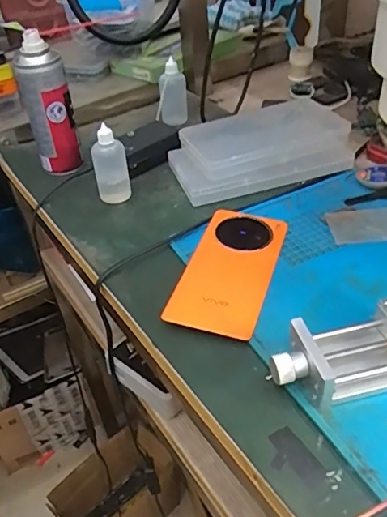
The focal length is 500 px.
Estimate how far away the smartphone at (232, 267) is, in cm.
44.6
